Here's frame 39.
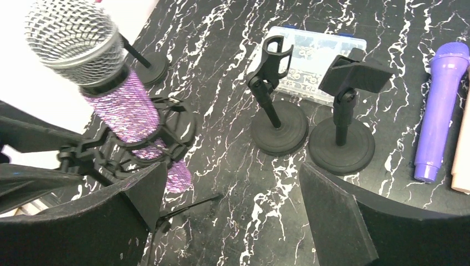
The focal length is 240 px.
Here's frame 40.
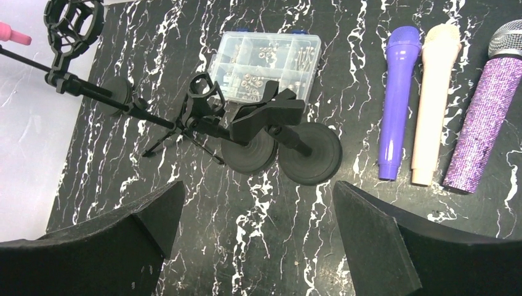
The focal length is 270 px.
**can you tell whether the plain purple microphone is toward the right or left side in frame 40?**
Right

